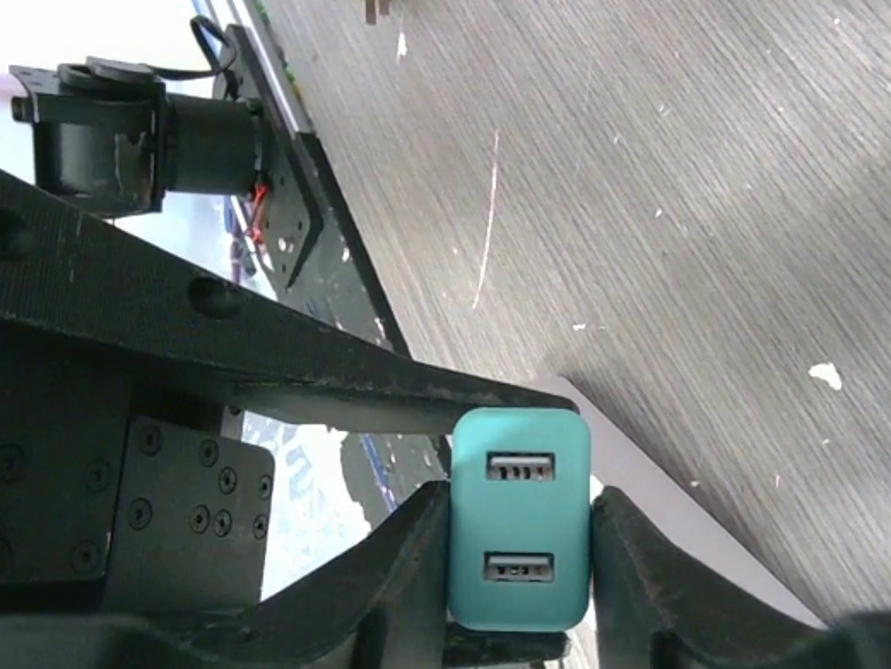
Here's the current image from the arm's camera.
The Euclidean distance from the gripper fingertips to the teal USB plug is 21 millimeters.
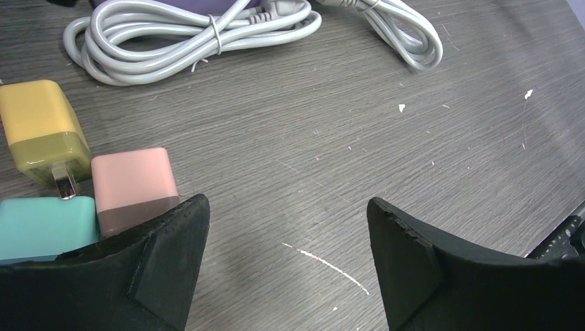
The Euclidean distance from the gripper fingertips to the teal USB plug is 115 millimeters.
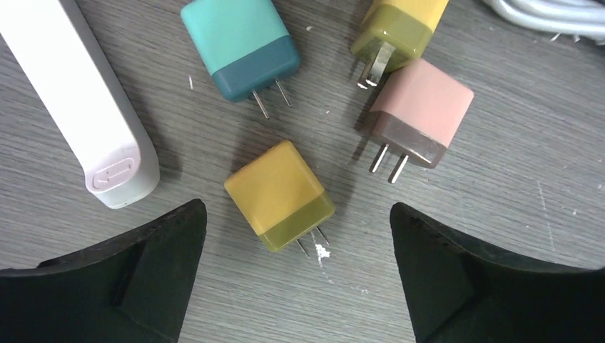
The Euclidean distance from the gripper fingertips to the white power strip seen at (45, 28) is 140 millimeters.
